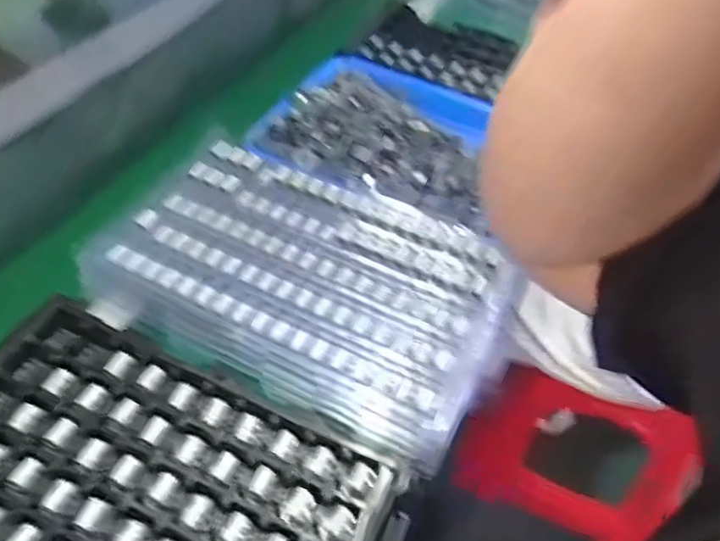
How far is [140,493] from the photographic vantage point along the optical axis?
46.8 cm

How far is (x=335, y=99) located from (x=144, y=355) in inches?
14.80

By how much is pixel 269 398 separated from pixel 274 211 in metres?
0.207

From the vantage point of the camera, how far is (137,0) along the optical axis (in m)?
1.643

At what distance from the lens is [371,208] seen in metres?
0.644

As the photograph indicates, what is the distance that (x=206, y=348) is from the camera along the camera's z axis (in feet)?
1.786

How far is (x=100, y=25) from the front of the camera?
5.432 feet

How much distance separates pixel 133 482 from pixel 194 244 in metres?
0.235

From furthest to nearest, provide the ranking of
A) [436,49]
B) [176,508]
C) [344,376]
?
[436,49] > [344,376] > [176,508]

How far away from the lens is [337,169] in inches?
28.24

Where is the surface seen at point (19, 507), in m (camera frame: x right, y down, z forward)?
(-0.253, 0.175, 0.452)

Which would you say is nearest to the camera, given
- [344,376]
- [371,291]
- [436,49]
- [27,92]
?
[344,376]

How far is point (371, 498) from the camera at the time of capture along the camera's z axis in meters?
0.473

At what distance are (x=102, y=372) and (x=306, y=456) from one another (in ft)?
0.630

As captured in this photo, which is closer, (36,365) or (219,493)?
(219,493)

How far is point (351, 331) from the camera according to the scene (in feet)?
1.808

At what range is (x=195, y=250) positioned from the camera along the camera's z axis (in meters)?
0.611

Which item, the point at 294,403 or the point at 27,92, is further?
the point at 27,92

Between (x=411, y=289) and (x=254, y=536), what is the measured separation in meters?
0.256

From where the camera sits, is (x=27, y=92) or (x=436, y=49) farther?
(x=27, y=92)

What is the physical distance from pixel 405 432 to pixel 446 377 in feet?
0.205

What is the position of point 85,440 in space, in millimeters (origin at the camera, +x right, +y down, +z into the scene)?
(-222, 137, 495)

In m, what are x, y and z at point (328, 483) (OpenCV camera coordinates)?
(-0.025, 0.166, 0.485)
